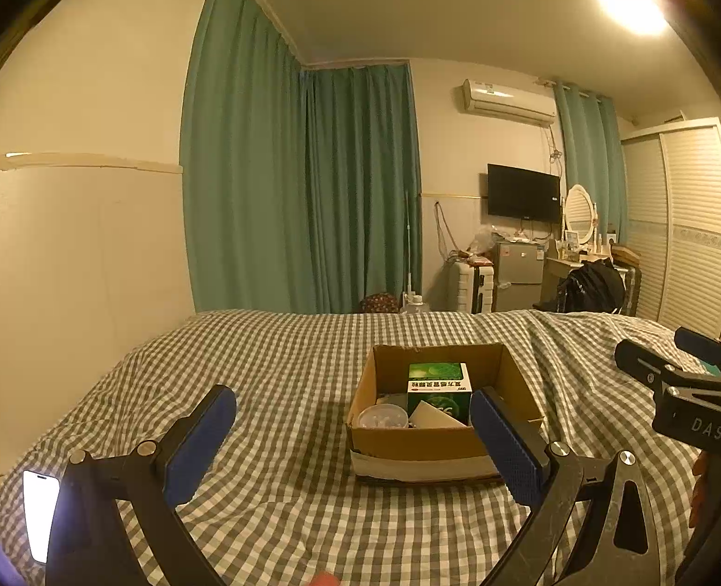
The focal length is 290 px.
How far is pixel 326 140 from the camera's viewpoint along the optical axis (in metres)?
2.23

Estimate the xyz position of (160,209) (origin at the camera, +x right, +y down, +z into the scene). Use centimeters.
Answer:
(-56.7, -24.8, 64.1)

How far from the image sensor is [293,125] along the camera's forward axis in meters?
1.91

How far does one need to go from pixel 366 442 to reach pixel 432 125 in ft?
8.17

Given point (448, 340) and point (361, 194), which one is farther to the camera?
point (361, 194)

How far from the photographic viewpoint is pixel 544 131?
1.90m

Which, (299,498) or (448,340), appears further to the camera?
(448,340)

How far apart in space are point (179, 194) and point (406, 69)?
2.33 metres

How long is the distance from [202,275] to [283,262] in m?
0.78

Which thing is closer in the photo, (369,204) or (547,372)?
(547,372)

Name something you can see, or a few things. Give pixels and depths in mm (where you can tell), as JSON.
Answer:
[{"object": "phone", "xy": [40, 515]}, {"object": "gingham bedspread", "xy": [280, 360], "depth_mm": 592}, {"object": "clear lidded round tub", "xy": [382, 417]}]

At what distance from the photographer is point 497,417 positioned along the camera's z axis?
8.5cm

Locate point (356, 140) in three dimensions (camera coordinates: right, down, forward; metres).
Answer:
(-0.029, -1.320, 2.216)

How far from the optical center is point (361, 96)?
6.931 feet

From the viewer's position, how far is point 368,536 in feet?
0.71

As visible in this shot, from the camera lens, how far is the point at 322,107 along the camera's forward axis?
2.15 meters

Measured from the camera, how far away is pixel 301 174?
7.075 ft

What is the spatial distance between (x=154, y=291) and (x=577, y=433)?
0.96m
